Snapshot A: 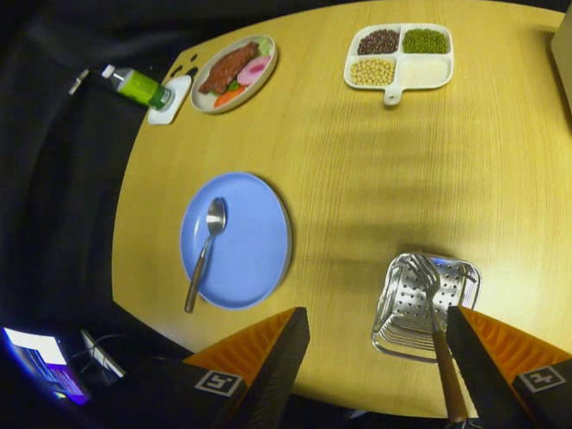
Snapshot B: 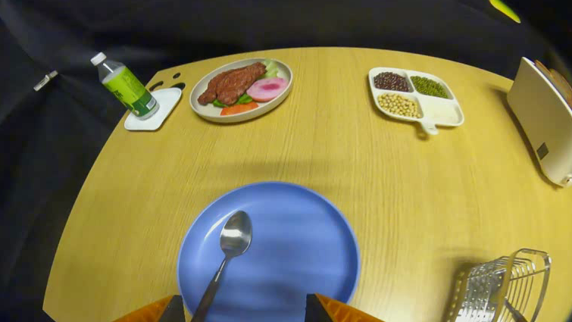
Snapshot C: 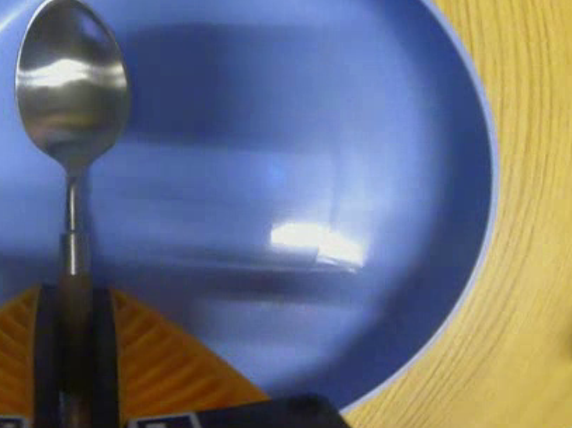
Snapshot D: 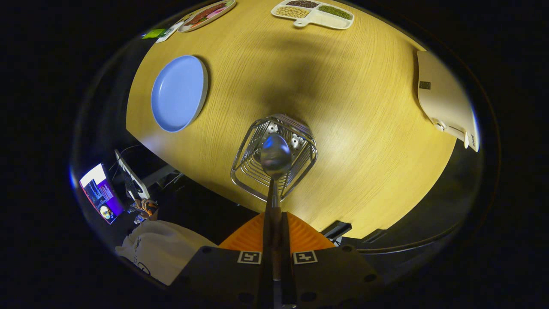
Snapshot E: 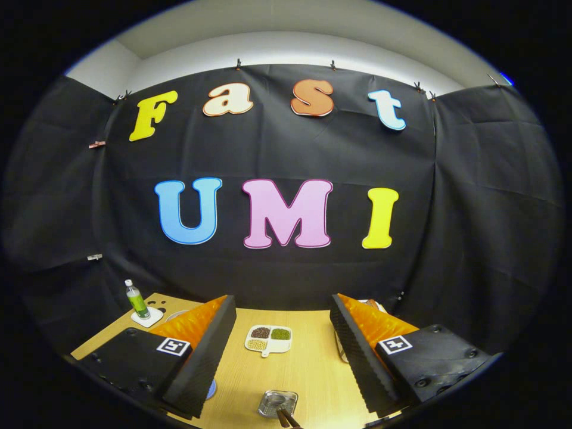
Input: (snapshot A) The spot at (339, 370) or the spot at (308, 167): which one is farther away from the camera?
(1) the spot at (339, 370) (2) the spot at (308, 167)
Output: (2) the spot at (308, 167)
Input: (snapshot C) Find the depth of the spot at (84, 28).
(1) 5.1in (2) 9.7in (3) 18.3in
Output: (1) 5.1in
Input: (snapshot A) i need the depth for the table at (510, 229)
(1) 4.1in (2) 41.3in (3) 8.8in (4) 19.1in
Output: (3) 8.8in
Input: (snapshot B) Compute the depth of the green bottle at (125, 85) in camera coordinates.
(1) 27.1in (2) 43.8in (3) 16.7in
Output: (3) 16.7in
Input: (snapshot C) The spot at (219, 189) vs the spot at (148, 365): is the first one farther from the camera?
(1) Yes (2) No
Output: (1) Yes
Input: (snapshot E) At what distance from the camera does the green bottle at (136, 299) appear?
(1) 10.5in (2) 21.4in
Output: (2) 21.4in
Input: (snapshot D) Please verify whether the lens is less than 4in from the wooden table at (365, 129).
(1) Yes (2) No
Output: (2) No
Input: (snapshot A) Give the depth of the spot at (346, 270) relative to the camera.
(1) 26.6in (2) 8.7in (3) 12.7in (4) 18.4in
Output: (3) 12.7in
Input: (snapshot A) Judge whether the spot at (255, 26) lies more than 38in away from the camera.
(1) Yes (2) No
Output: (2) No
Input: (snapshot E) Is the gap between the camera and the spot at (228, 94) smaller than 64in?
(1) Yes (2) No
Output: (1) Yes
